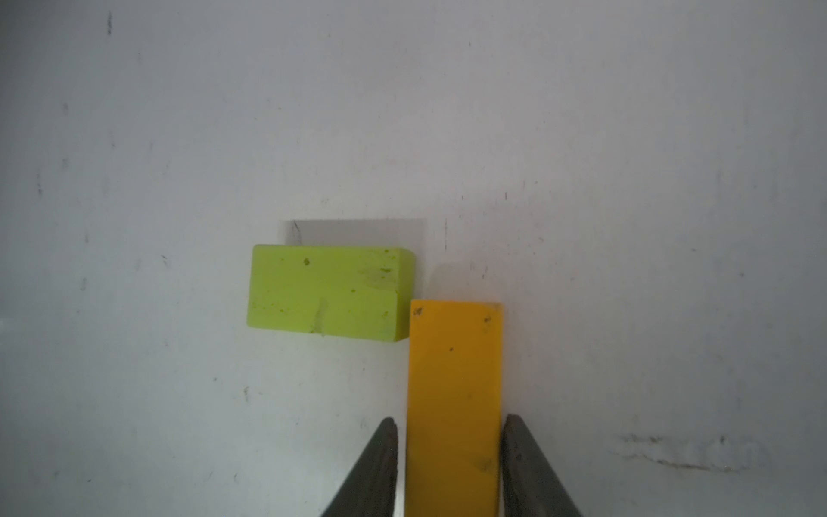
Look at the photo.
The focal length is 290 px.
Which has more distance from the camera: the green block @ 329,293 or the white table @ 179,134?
white table
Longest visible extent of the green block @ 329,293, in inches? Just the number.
2.3
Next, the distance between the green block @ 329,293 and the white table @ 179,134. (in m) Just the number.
0.115
